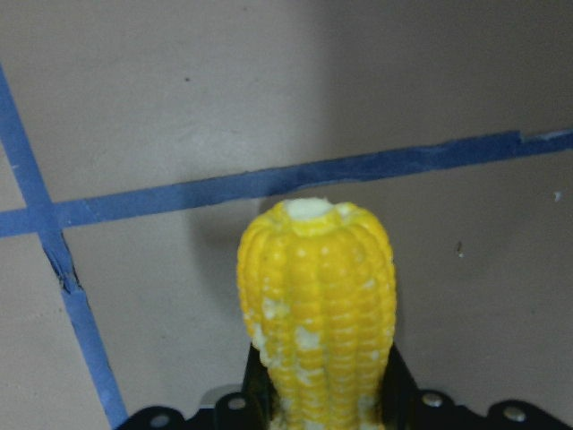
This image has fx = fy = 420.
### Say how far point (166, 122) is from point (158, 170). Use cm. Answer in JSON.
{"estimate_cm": 1.7}

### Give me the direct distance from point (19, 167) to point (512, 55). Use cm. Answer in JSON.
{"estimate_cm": 17.3}

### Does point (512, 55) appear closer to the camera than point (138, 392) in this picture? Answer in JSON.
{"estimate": true}

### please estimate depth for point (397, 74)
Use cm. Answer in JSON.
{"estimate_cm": 13.7}

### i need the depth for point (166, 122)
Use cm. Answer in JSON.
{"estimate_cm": 14.2}

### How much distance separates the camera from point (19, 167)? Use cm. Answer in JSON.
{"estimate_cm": 14.7}

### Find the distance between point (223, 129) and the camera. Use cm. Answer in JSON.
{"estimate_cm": 14.3}

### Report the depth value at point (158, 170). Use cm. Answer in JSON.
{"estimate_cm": 14.8}

